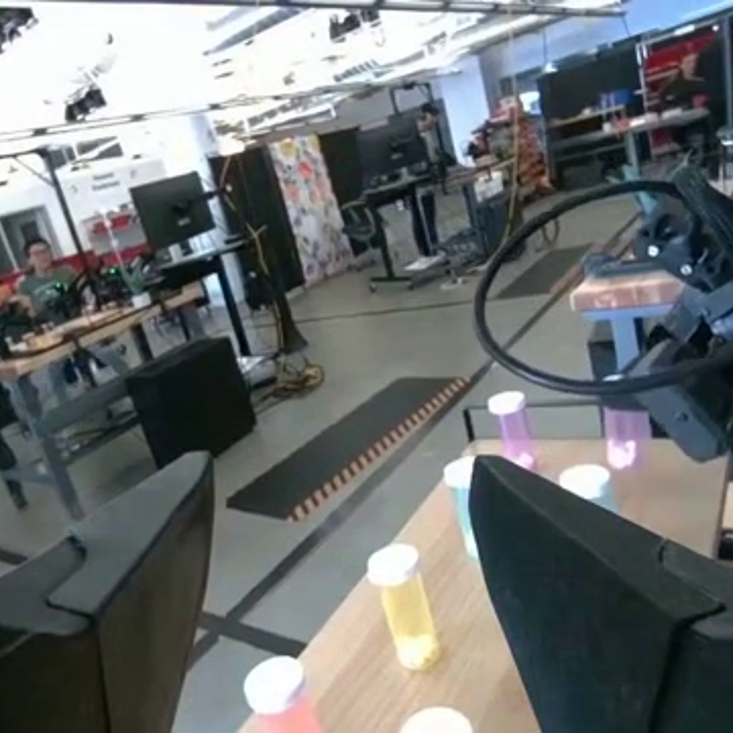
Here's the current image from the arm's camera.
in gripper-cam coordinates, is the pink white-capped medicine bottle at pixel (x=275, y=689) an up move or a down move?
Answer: Down
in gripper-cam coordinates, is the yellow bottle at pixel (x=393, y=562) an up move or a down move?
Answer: Down
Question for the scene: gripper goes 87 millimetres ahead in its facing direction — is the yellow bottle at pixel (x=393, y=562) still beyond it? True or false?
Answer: True
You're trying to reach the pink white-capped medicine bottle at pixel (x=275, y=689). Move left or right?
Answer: Left
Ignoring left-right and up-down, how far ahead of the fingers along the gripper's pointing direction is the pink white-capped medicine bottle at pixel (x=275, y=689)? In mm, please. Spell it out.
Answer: One hundred twenty-one millimetres
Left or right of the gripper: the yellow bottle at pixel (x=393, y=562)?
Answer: Right
